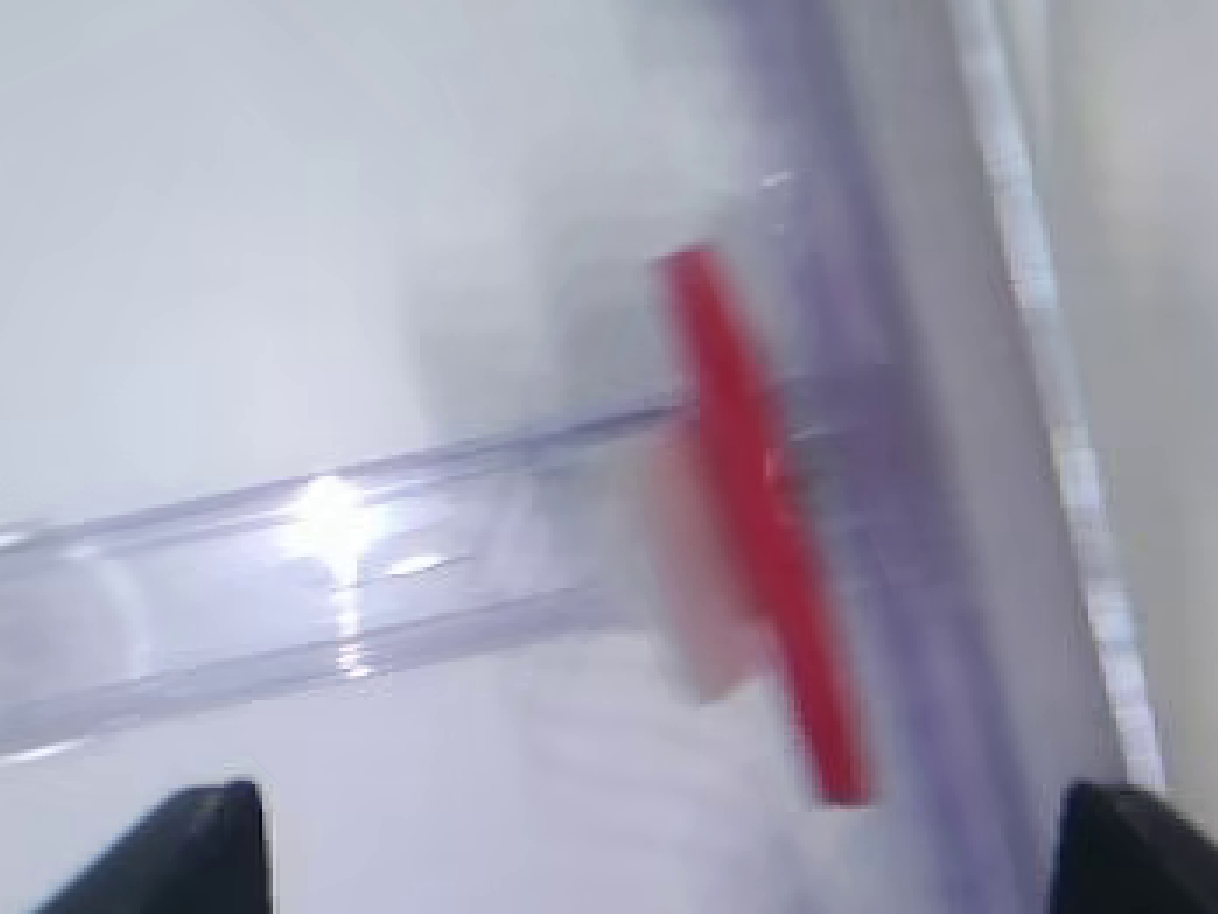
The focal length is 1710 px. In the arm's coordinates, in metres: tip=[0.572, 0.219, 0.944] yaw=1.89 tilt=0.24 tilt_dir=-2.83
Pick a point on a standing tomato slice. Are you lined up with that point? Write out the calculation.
Standing tomato slice: pixel (757, 516)
Going straight down, the gripper lands at: (643, 488)
Error right in the picture ~ 0.014 m
Error up in the picture ~ 0.005 m
Picture right, in the arm's axes = (cos(yaw), sin(yaw)) = (cos(1.89), sin(1.89)) = (-0.314, 0.949)
Picture up, in the arm's axes = (-sin(yaw), cos(yaw)) = (-0.949, -0.314)
Move = error right * picture right + error up * picture up = 0.014 * (-0.314, 0.949) + 0.005 * (-0.949, -0.314) = (-0.009, 0.012) m
Goal = tip + move = (0.572, 0.219) + (-0.009, 0.012) = (0.563, 0.231) m
Length of the move = sqrt((-0.009)**2 + 0.012**2) = 0.015 m
Lined up (within 0.02 m)? 0.015 < 0.02, so yes
